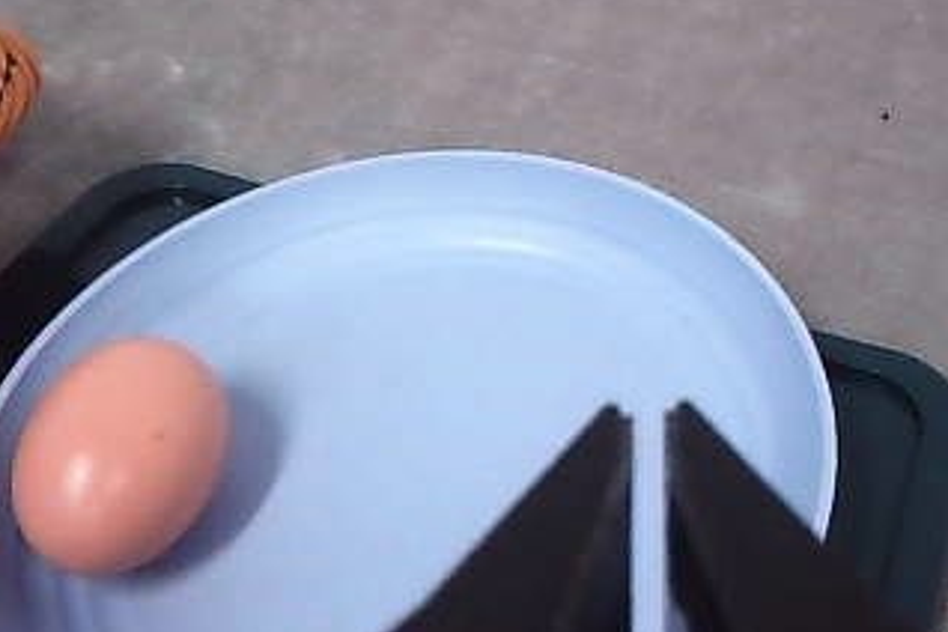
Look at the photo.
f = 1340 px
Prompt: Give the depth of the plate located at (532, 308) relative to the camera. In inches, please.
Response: ~14.7 inches

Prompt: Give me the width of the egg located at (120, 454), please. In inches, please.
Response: ~1.7 inches

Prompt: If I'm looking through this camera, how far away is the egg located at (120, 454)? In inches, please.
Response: ~11.4 inches

